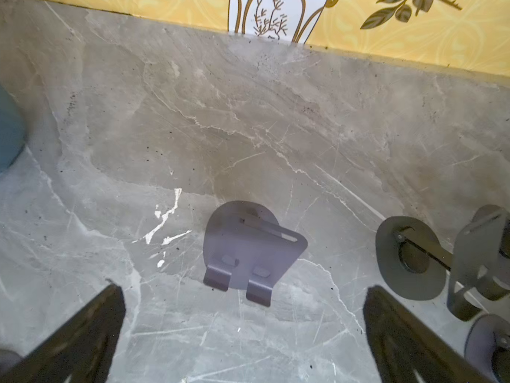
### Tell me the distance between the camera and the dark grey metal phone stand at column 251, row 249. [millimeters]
182 mm.

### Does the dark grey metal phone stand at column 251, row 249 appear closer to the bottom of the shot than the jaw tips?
No.

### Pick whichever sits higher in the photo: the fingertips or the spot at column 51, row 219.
The spot at column 51, row 219.

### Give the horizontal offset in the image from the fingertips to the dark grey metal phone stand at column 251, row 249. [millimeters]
9 mm to the right.

